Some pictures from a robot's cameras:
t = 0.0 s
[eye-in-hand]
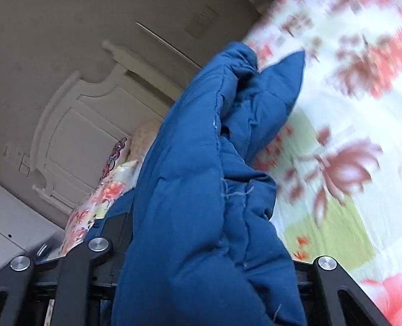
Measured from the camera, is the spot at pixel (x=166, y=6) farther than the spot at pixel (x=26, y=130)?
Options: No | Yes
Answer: No
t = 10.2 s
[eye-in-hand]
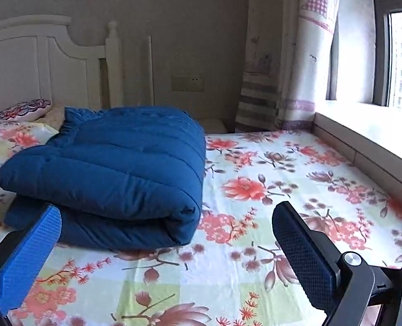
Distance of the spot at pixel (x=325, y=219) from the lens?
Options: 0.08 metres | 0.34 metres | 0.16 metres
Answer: 0.34 metres
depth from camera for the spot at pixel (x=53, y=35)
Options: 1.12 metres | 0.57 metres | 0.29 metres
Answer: 1.12 metres
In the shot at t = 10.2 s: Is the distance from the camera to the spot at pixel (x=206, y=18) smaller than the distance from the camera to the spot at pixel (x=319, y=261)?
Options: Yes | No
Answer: No
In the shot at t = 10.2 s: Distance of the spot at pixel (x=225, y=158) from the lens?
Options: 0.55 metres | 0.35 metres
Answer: 0.55 metres
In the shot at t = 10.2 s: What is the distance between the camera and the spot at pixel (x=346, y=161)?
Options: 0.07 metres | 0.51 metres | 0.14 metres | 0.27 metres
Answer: 0.51 metres
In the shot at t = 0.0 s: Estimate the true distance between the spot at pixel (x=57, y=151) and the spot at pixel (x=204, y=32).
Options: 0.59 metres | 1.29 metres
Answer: 1.29 metres
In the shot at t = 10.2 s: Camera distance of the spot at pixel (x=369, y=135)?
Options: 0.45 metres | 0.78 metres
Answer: 0.45 metres
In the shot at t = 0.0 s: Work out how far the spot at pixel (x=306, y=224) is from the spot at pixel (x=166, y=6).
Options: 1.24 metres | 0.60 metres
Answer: 1.24 metres
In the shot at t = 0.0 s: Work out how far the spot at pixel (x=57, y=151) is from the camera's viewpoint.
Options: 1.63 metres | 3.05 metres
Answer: 1.63 metres
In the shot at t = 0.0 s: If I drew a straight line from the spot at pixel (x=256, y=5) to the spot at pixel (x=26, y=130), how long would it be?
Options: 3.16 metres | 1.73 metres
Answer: 1.73 metres
